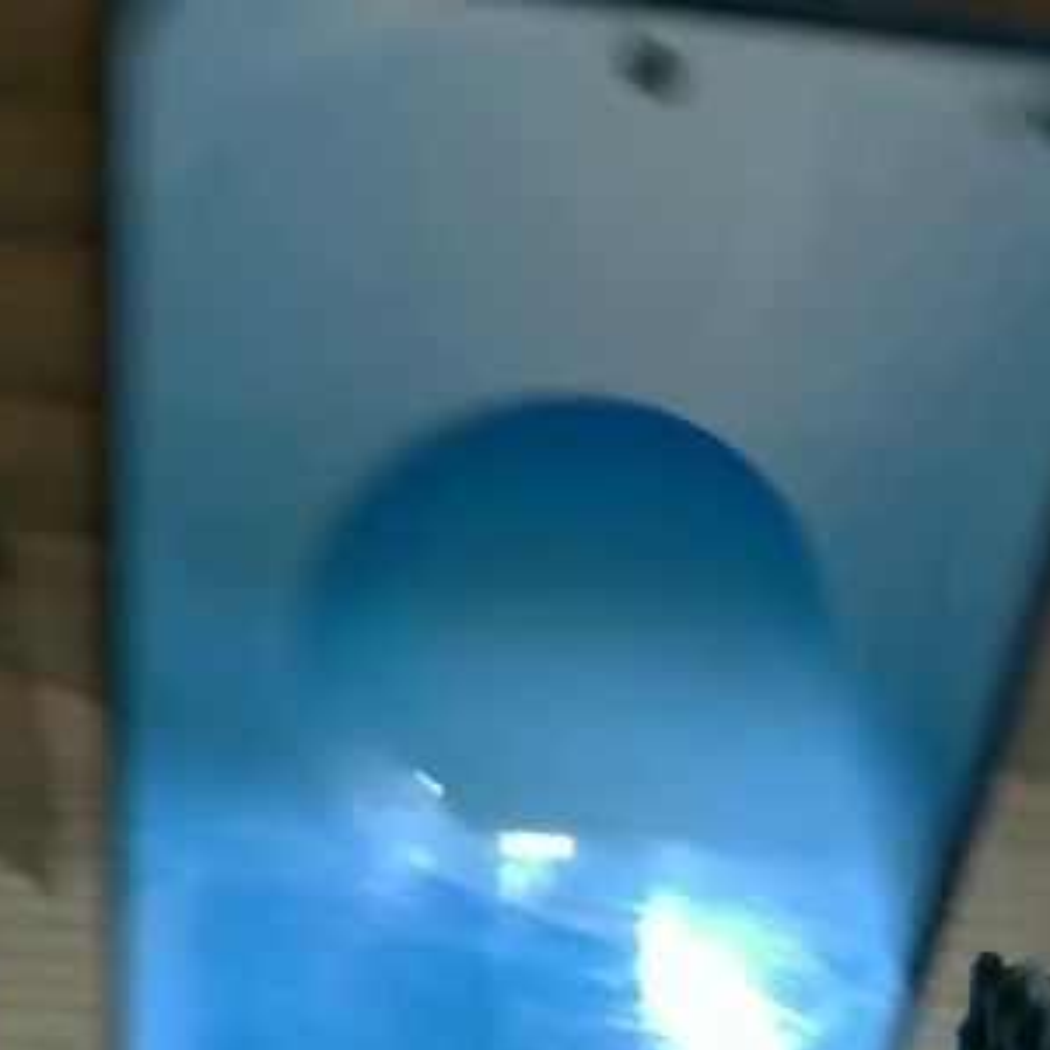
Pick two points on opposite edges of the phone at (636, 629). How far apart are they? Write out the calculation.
True size ≈ 8.1 cm
Edge pixels: (117, 629), (1034, 629)
Apparent size = 1034 - 117 = 917 px
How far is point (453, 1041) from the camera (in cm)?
11.2
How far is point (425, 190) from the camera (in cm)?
8.8
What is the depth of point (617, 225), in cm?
8.9
